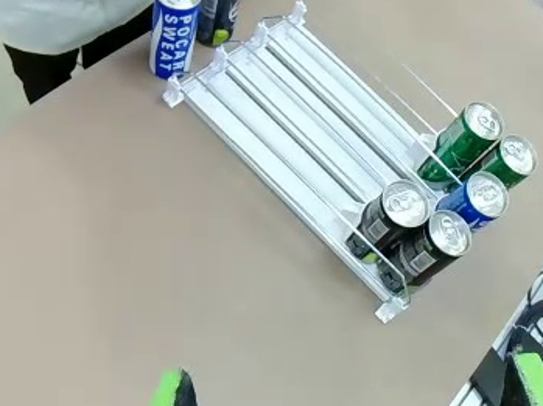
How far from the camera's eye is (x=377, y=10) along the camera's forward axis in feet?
2.716

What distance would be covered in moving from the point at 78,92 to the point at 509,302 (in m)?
0.602

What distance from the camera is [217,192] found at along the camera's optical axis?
0.642 m

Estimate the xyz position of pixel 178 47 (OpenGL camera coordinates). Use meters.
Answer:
(-0.110, 0.182, -0.637)

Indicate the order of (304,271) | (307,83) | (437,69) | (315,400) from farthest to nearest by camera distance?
(437,69) → (307,83) → (304,271) → (315,400)

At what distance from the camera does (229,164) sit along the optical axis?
65.9cm

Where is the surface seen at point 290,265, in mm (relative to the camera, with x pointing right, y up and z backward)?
(21, -69, -627)

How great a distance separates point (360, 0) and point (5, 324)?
0.670m

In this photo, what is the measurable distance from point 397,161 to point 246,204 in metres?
0.209

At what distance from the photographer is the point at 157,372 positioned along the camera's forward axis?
1.791 ft

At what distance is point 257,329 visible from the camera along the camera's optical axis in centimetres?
58.9

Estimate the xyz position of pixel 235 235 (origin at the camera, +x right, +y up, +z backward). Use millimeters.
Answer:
(-40, -36, -625)

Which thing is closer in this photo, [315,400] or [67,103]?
[315,400]

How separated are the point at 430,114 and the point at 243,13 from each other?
0.298 meters

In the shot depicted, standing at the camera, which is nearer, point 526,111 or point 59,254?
point 59,254

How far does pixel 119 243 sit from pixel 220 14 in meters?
0.303

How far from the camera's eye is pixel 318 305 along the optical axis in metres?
0.615

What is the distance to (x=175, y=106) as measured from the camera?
675mm

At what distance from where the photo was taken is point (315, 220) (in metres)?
0.647

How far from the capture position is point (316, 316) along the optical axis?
0.609 m

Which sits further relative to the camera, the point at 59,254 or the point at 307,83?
the point at 307,83

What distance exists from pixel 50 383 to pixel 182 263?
0.622 feet

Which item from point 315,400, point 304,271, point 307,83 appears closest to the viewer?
point 315,400
